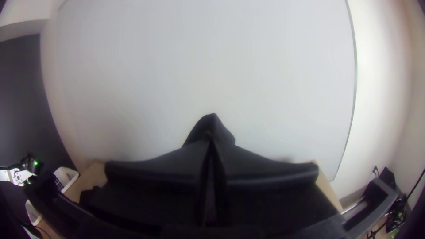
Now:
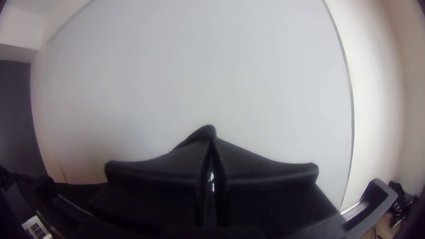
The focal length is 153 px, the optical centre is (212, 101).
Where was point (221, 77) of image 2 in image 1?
[231, 24]
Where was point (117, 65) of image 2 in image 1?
[133, 16]
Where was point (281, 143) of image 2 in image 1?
[285, 91]
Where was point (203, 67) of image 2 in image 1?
[215, 15]
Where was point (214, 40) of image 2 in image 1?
out of view
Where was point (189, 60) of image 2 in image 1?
[203, 9]
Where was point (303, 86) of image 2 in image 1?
[308, 41]
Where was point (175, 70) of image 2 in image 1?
[189, 17]
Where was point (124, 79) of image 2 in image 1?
[140, 27]
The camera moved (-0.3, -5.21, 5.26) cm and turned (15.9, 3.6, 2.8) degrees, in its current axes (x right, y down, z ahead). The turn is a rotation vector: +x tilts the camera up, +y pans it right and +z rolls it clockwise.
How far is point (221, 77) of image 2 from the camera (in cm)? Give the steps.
In image 1: (231, 24)
Lens distortion: too large to triangulate
Depth by eye ≈ 51.1 cm
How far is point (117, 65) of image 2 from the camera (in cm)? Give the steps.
In image 1: (133, 16)
Lens distortion: too large to triangulate
Depth by eye ≈ 53.2 cm
